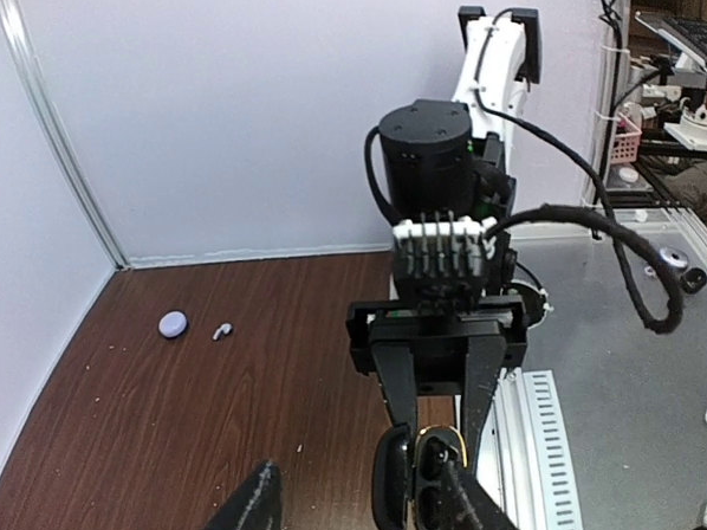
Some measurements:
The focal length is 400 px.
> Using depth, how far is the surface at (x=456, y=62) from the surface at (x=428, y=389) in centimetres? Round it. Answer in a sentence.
The real-world distance between the surface at (x=456, y=62) and the surface at (x=428, y=389) is approximately 49 centimeters.
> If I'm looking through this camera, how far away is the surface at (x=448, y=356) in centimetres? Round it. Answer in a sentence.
The surface at (x=448, y=356) appears at a camera distance of 20 centimeters.
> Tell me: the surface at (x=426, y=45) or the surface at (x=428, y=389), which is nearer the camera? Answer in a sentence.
Of the surface at (x=426, y=45) and the surface at (x=428, y=389), the shallower in depth is the surface at (x=428, y=389).
